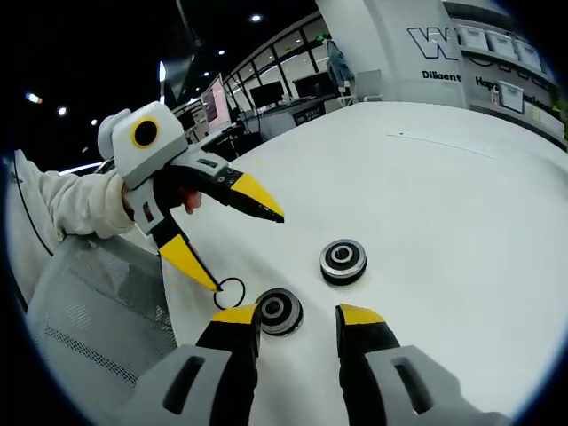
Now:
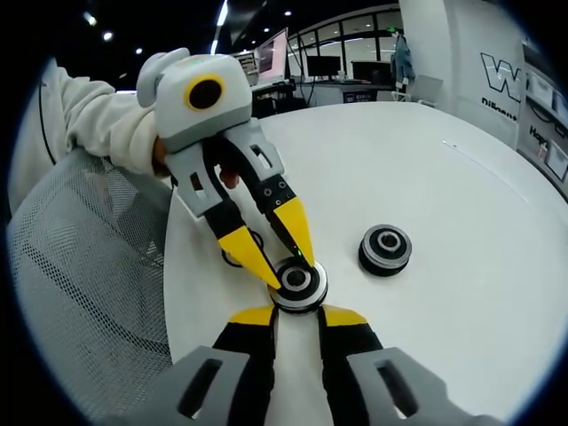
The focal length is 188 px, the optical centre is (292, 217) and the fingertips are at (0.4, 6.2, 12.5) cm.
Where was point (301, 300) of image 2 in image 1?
[278, 321]
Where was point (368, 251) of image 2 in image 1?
[326, 268]
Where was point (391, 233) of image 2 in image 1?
[343, 247]
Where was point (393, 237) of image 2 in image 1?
[345, 249]
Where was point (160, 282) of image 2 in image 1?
[174, 338]
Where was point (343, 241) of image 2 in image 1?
[307, 265]
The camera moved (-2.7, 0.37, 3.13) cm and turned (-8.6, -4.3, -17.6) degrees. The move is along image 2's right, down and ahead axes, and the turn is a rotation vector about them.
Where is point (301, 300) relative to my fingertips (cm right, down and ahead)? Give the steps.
Same point in image 1: (278, 321)
Lens distortion: too large to triangulate
Estimated depth ≈ 11.3 cm
Right of the camera ≈ 0.5 cm
Down from the camera ≈ 5.3 cm
Offset = (right, down, depth) − fingertips = (0.5, 5.3, 11.3) − (0.4, 6.2, 12.5) = (0.1, -0.9, -1.2) cm
Would the fingertips close on that exact spot? yes
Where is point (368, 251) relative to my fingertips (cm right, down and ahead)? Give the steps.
Same point in image 1: (326, 268)
Lens distortion: too large to triangulate
Estimated depth ≈ 13.1 cm
Right of the camera ≈ 5.7 cm
Down from the camera ≈ 2.5 cm
Offset = (right, down, depth) − fingertips = (5.7, 2.5, 13.1) − (0.4, 6.2, 12.5) = (5.3, -3.7, 0.6) cm
Would the fingertips close on that exact spot? no
